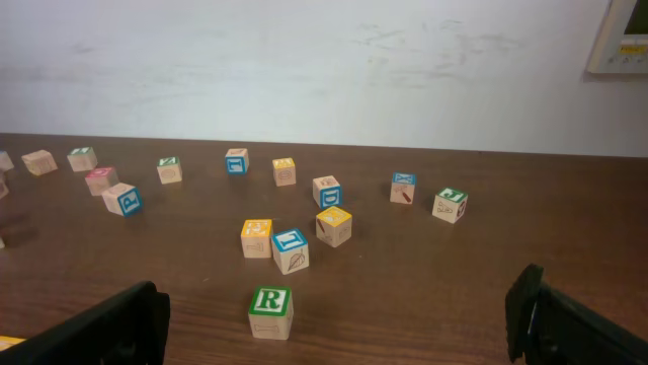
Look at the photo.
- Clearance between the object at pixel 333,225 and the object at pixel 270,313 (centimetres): 9.9
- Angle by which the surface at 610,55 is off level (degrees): 90
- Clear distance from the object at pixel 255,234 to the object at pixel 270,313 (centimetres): 7.4
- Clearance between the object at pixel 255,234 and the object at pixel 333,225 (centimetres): 4.9
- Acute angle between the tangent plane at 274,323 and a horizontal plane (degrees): 89
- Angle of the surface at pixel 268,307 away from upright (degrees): 87
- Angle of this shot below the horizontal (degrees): 30
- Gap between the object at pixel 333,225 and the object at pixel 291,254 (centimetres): 3.1
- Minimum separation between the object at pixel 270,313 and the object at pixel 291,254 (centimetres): 4.7
